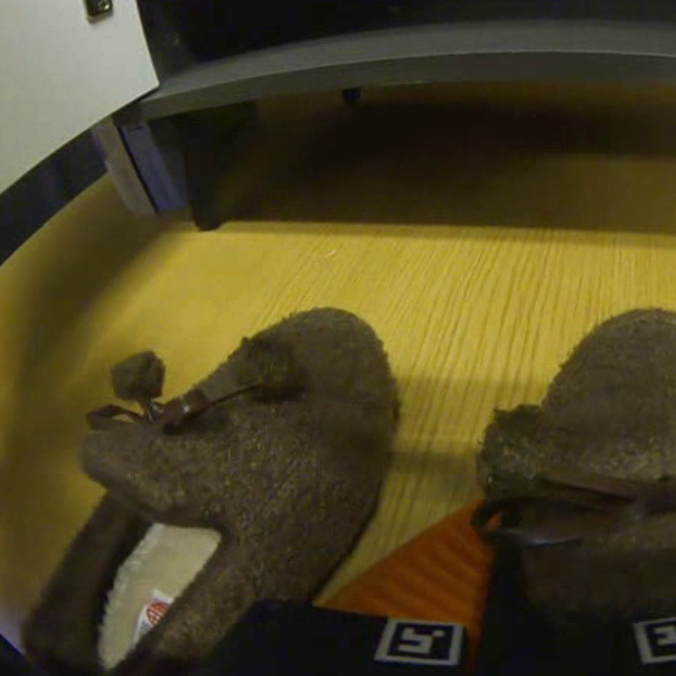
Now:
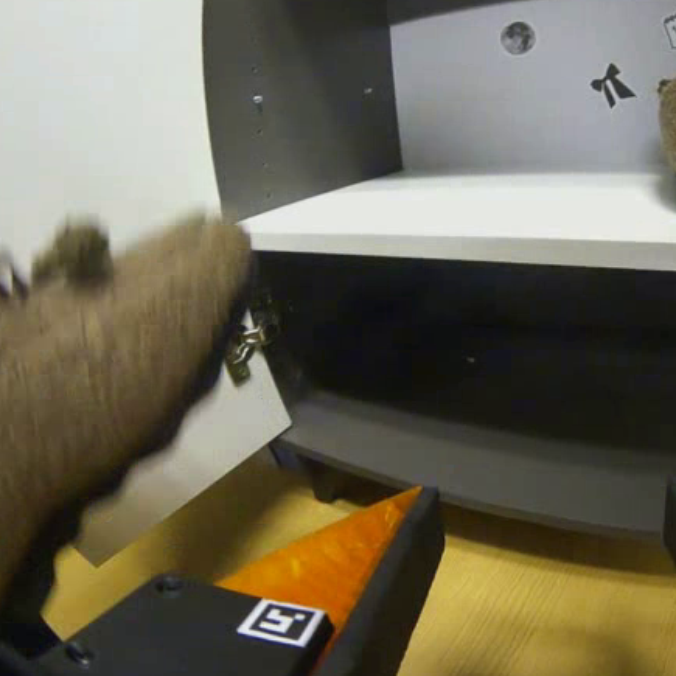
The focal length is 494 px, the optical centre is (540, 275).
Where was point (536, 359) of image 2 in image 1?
out of view
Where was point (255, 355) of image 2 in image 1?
out of view
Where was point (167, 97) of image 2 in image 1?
out of view
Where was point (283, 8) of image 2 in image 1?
out of view
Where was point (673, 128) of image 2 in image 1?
out of view
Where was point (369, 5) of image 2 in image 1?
out of view
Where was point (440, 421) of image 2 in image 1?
[357, 30]
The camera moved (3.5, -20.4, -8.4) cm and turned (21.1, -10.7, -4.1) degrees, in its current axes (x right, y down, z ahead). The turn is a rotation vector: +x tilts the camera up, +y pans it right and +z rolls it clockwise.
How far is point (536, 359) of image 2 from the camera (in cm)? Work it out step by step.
In image 1: out of view, so can't triangulate
Estimated depth ≈ 47.4 cm
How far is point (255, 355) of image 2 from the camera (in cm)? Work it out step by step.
In image 1: out of view, so can't triangulate
Estimated depth ≈ 34.8 cm
